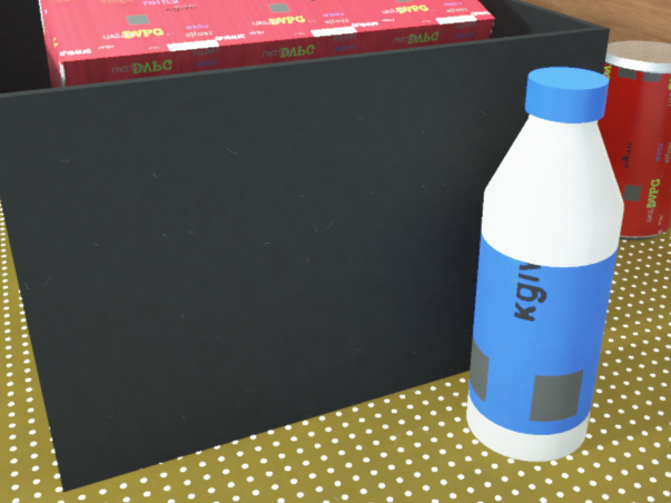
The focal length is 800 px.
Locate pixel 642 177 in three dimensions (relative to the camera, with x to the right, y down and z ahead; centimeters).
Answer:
(19.9, -4.8, 51.2)

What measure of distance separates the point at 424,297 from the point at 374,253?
4.0cm

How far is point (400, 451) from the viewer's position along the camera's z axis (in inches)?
14.27

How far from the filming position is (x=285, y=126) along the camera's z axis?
0.31 m

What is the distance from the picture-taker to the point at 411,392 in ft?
1.31

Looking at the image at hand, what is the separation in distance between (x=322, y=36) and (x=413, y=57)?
5.3cm

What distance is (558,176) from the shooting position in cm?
29.9

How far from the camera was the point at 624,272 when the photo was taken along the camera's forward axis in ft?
1.64

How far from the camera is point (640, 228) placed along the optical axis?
0.53 metres

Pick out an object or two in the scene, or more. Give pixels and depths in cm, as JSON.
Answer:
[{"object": "can", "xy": [648, 128], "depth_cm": 49.6}, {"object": "bottle", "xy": [545, 273], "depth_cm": 31.0}]

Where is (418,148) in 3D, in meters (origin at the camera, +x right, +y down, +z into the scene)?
(0.036, -0.044, 0.341)

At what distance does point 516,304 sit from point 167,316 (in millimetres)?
141

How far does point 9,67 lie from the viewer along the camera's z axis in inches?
24.23

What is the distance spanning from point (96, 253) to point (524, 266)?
0.16 metres

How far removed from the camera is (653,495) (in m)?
0.34
